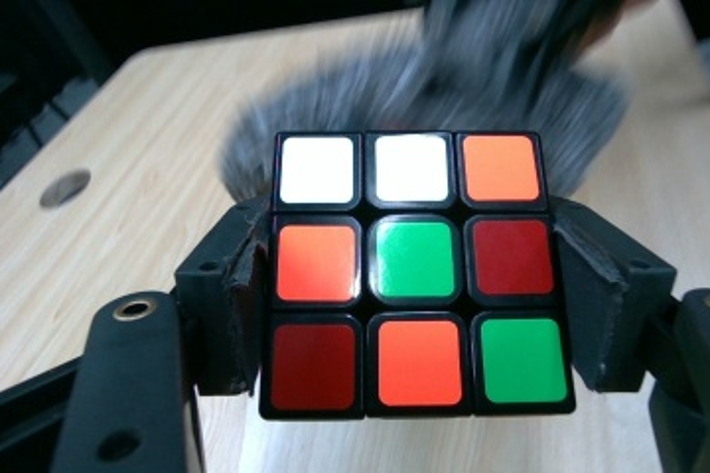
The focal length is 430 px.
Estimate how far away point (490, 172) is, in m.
0.097
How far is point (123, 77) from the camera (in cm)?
52.1
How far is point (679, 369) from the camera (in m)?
0.066
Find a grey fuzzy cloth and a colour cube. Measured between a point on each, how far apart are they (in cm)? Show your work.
Grey fuzzy cloth: pixel (438, 83), depth ≈ 12.5 cm
Colour cube: pixel (415, 324), depth ≈ 8.5 cm
Gap in the image plane ≈ 6.3 cm
Depth gap = 12.5 − 8.5 = 4.0 cm
Straight-line distance = √(gap in the image plane² + depth gap²) = √(6.3² + 4.0²) = 7.5 cm
